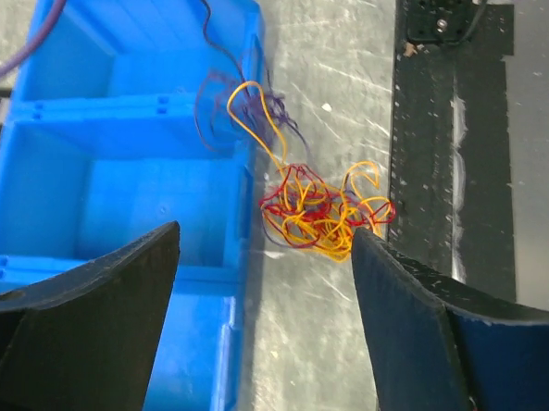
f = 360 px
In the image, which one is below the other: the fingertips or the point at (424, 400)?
The point at (424, 400).

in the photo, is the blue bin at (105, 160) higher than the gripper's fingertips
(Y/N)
Y.

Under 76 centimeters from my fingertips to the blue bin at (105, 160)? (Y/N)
Y.

